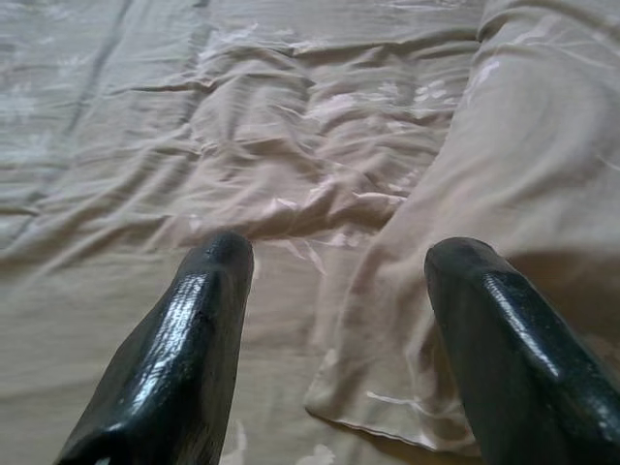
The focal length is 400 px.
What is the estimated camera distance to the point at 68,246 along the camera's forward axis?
356mm

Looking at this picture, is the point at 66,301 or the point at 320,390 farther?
the point at 66,301

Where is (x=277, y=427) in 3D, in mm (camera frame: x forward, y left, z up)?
(265, 24, -133)

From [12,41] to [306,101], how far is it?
468 millimetres

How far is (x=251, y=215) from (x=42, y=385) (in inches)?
8.24

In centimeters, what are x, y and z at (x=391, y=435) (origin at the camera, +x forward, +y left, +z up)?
(25.0, -5.1, -13.1)

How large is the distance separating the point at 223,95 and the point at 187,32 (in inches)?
6.93

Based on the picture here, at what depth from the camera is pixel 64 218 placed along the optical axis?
374 mm

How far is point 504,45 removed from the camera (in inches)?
15.31

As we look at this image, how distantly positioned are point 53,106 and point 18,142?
0.070 meters

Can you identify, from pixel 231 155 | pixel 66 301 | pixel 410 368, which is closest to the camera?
pixel 410 368

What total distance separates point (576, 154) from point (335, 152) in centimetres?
22.7

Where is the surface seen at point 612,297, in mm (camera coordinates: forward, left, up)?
(209, -162, -35)

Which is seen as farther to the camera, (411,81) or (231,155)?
(411,81)

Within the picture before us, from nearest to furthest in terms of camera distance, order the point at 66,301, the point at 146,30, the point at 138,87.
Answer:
the point at 66,301 < the point at 138,87 < the point at 146,30

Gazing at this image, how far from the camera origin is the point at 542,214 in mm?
230

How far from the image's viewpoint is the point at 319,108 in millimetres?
473

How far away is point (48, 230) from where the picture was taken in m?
0.367

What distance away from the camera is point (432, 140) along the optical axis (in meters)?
0.435

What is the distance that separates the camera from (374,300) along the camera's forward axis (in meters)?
0.286

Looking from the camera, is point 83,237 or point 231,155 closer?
point 83,237

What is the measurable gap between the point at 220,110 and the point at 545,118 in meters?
0.345

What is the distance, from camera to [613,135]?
0.887 feet
